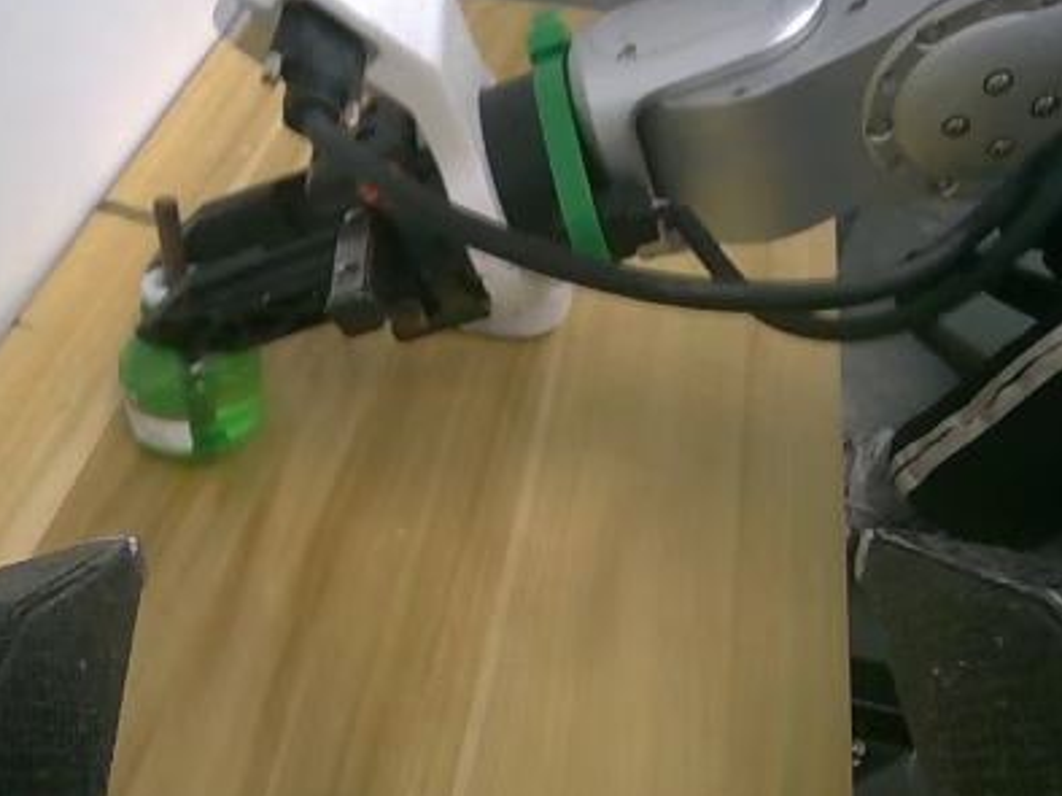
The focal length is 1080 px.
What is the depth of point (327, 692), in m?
0.287
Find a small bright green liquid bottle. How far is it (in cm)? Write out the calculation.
Pixel: (195, 411)
Endpoints: (125, 393), (261, 411)
Size in pixels = sqrt((261 - 125)^2 + (411 - 393)^2) = 137 px
True size: about 4.3 cm
Distance from the camera = focal length * true size / size in pixels = 1080 * 4.3 / 137 = 33.9 cm
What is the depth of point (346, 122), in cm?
23.2
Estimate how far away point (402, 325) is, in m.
0.306
